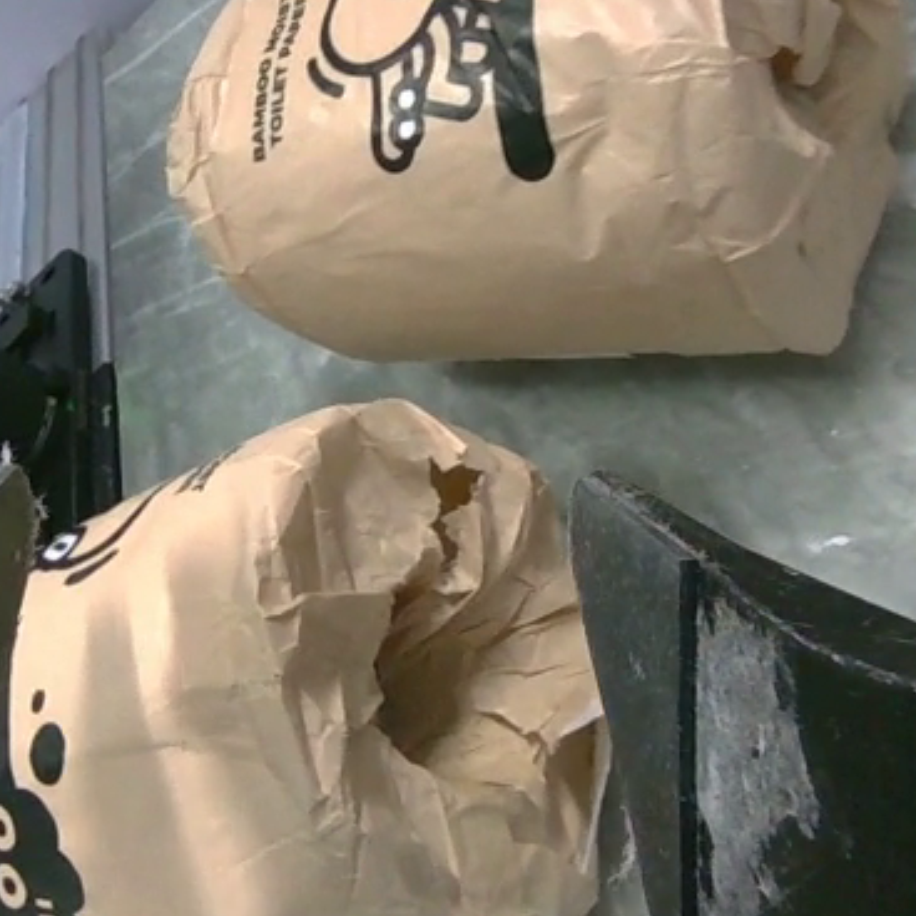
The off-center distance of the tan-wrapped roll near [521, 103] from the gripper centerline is 0.03 meters right.
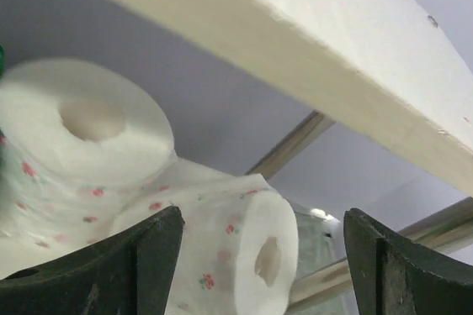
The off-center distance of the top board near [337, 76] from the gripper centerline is 0.02 meters right.
